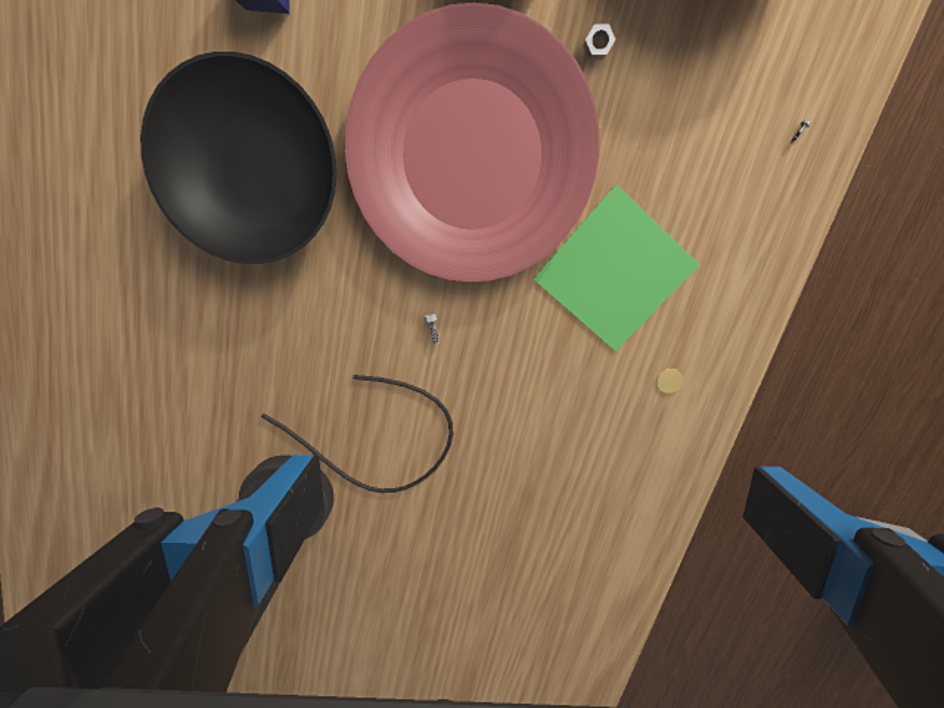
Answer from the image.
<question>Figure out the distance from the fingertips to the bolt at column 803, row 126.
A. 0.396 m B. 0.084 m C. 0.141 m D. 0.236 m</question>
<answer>A.</answer>
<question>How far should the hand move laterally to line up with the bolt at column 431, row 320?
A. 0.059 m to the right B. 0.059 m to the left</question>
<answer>B.</answer>
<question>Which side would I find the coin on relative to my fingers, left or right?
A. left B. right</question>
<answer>B.</answer>
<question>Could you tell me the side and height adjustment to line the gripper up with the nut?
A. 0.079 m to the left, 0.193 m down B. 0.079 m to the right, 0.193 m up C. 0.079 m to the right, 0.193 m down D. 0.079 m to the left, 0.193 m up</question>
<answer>B.</answer>
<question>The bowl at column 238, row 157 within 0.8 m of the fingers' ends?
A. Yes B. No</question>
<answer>A.</answer>
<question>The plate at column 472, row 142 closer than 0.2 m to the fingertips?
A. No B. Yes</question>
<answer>A.</answer>
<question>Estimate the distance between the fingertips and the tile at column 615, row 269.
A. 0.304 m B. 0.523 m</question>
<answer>A.</answer>
